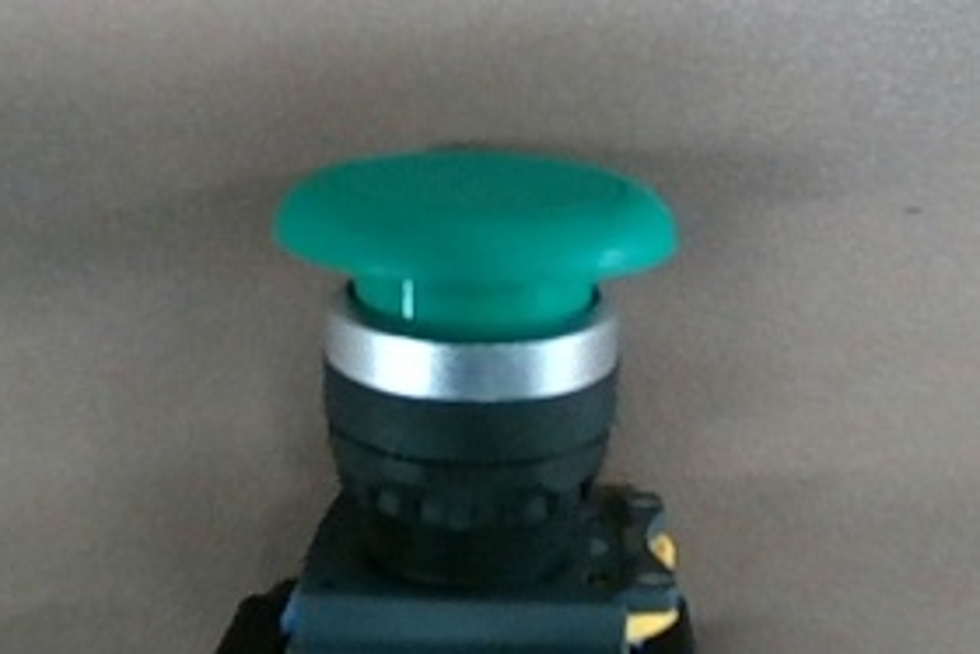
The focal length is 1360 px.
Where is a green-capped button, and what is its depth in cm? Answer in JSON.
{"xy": [467, 246], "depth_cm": 13.0}
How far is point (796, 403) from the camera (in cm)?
15.6
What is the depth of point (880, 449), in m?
0.157
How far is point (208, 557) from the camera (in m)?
0.158
